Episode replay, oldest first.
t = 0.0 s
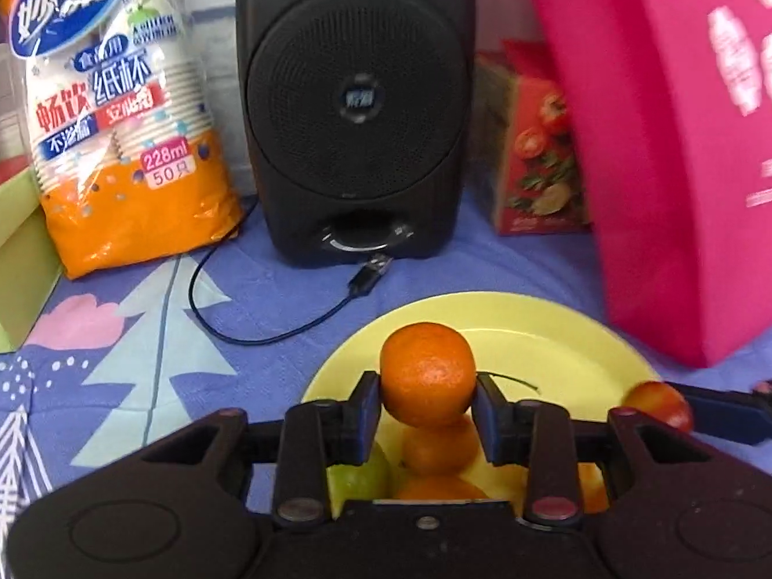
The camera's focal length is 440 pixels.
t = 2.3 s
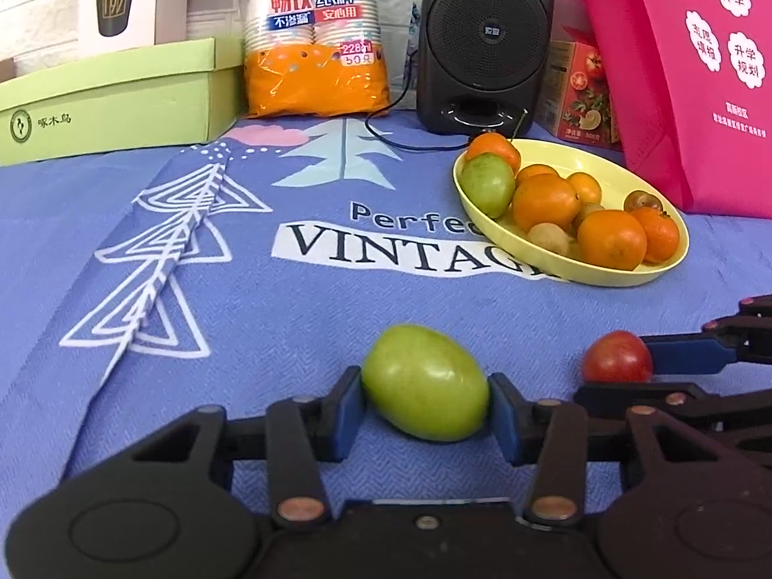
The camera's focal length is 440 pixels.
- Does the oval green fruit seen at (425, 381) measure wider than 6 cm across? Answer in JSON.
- {"value": false}
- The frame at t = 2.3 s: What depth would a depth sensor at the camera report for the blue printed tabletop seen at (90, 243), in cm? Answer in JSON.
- {"value_cm": 20.2}
